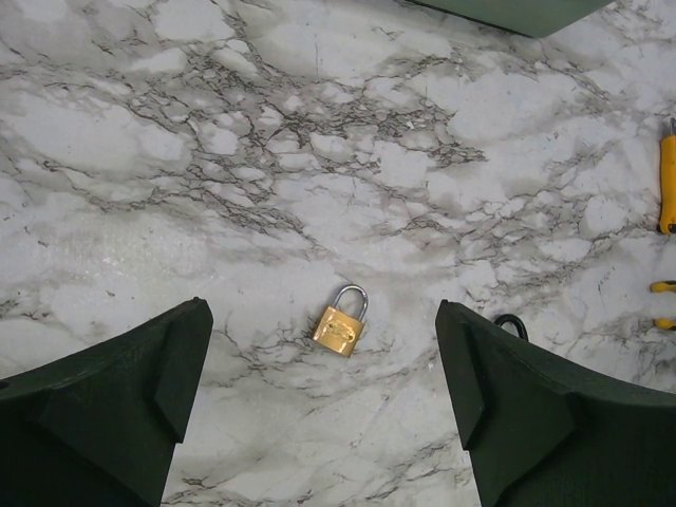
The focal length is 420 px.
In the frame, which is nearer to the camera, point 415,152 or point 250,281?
point 250,281

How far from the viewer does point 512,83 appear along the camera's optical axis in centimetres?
43.6

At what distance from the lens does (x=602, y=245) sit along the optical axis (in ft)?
1.539

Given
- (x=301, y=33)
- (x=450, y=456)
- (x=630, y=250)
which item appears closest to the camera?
(x=301, y=33)

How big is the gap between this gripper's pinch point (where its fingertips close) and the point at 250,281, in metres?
0.188

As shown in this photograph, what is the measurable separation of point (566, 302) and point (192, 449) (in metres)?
0.391

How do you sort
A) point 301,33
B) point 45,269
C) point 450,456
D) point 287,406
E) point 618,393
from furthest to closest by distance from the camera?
point 450,456 > point 301,33 > point 287,406 > point 45,269 > point 618,393

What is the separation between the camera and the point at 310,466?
0.334m

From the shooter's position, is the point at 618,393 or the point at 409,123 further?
the point at 409,123

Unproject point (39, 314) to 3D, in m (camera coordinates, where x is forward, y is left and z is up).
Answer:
(0.275, 0.203, -0.037)

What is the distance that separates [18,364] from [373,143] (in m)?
0.314

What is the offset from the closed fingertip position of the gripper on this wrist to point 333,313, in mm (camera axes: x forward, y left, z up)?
(188, 0, -25)

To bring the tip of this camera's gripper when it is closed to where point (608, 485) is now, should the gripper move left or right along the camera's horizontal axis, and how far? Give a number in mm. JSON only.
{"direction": "right", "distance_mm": 46}

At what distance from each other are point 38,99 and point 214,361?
0.221 meters

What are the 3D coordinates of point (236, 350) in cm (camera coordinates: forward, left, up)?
(31.9, 8.1, -7.0)

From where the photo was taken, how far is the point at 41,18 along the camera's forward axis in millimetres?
286

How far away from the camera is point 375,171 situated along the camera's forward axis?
1.217 feet

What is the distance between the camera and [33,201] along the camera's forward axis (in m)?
0.277

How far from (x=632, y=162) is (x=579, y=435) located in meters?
0.556

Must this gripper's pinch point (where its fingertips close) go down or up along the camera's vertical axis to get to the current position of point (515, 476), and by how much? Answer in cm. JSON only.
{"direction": "down", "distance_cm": 2.7}

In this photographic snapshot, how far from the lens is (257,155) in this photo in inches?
13.14

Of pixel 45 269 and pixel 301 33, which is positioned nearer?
pixel 45 269

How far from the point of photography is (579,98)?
0.471m

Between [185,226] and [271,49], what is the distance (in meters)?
0.166

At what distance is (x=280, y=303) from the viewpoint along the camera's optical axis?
333 mm

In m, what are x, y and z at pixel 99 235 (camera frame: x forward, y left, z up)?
(0.290, 0.171, 0.017)

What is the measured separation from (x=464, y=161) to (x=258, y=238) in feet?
0.713
